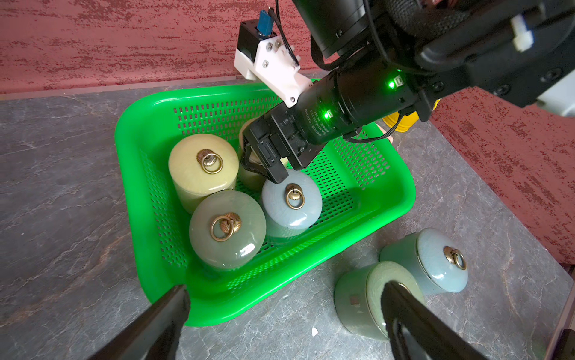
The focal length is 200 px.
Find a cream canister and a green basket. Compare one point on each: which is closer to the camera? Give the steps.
Cream canister: pixel (204, 165), depth: about 23.2 cm
Green basket: pixel (149, 102), depth: about 25.6 cm
Depths: 23.2 < 25.6
Closer: cream canister
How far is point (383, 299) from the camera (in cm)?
9.5
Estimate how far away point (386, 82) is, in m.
0.154
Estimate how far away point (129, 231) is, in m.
0.268
